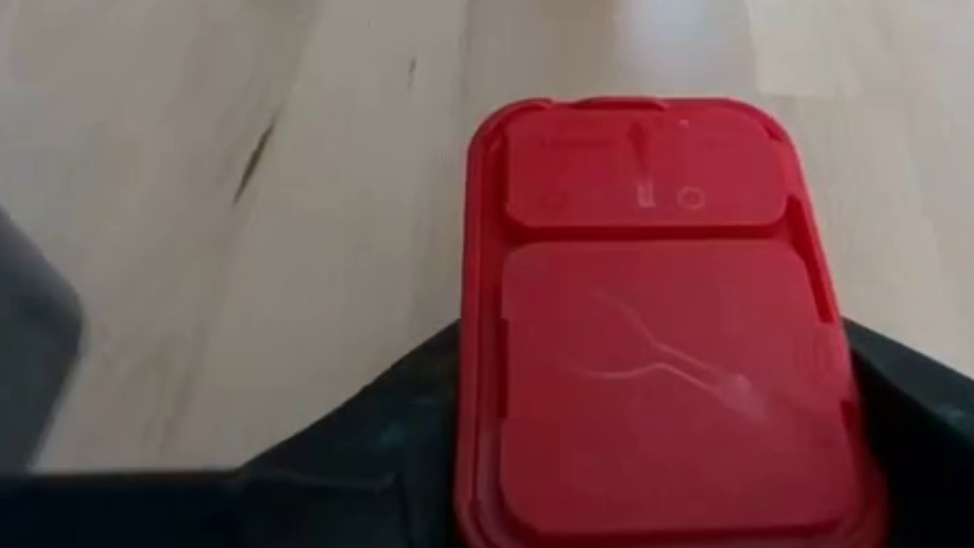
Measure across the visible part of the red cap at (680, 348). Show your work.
Physical span ≈ 4.4 cm
Edge pixels: (462, 348), (848, 348)
Span in pixels = 848 - 462 = 386 px
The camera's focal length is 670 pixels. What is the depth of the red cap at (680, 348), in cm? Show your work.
Distance = focal length · physical span / span in pixels = 670 · 4.4 / 386 = 7.6 cm
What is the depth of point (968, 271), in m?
0.185
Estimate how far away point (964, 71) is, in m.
0.225
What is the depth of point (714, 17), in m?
0.230
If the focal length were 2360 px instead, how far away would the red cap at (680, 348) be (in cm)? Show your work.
Distance = focal length · physical span / span in pixels = 2360 · 4.4 / 386 = 26.9 cm
